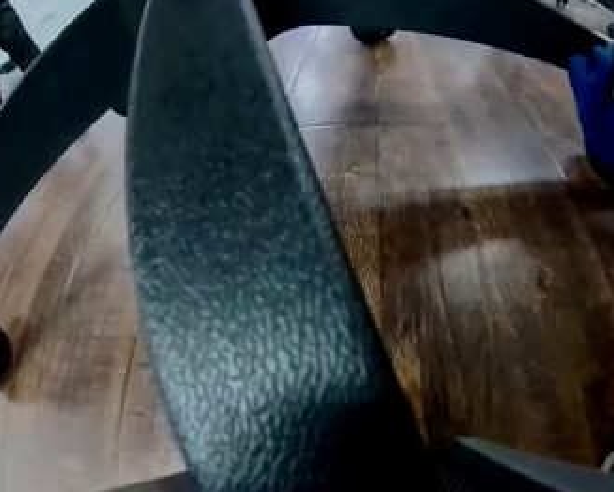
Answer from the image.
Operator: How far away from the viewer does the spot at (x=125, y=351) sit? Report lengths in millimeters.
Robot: I'd say 181mm.
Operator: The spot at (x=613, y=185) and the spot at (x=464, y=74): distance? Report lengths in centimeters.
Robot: Approximately 22.5cm.
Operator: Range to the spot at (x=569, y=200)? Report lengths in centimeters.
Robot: 16.8cm, roughly.
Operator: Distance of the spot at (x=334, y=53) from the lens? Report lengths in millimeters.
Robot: Close to 391mm.
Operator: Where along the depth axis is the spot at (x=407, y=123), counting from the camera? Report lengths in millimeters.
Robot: The camera is 255mm from the spot at (x=407, y=123).
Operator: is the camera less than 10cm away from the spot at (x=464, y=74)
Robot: No
